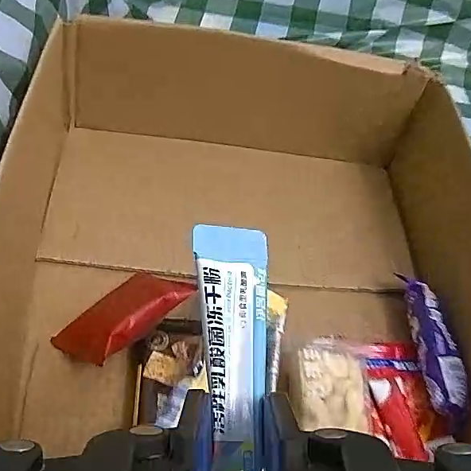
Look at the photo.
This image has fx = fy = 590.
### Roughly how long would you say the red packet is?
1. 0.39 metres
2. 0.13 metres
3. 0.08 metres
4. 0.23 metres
3

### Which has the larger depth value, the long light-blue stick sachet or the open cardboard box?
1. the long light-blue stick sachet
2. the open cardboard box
2

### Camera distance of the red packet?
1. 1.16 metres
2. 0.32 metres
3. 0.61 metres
2

